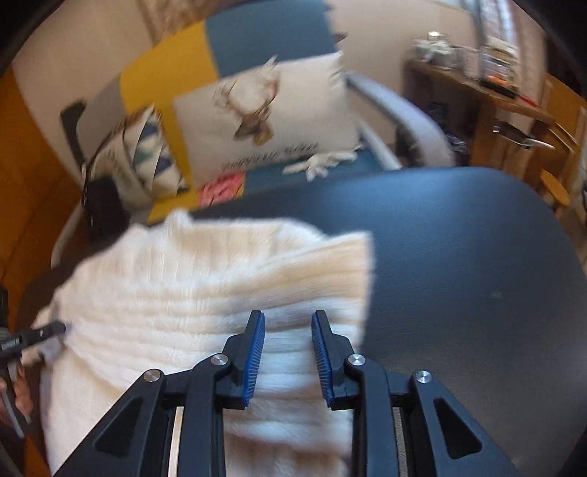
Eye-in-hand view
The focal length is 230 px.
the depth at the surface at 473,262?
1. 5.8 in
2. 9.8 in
1. 5.8 in
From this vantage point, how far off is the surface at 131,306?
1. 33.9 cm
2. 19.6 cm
2. 19.6 cm
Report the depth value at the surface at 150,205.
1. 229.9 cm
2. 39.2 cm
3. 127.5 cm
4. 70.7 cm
4. 70.7 cm
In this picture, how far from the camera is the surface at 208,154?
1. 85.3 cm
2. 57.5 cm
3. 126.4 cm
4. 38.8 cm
2. 57.5 cm
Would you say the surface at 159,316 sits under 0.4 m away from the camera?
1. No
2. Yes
2. Yes
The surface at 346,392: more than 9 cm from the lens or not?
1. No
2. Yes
1. No
